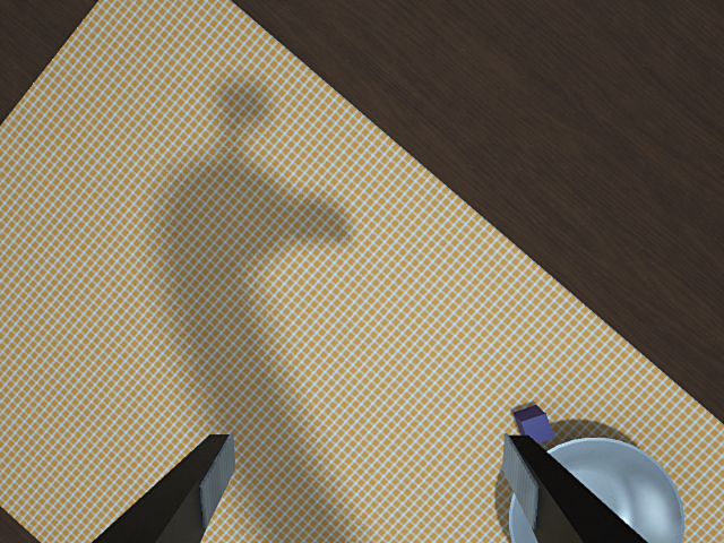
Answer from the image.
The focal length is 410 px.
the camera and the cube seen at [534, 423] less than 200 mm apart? Nope.
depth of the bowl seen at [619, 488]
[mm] Roughly 436 mm.
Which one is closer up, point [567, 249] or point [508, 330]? Point [508, 330].
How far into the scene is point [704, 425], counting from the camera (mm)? Roughly 434 mm.
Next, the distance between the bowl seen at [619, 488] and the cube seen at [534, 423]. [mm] Roughly 125 mm.
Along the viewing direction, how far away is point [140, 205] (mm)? Roughly 459 mm.
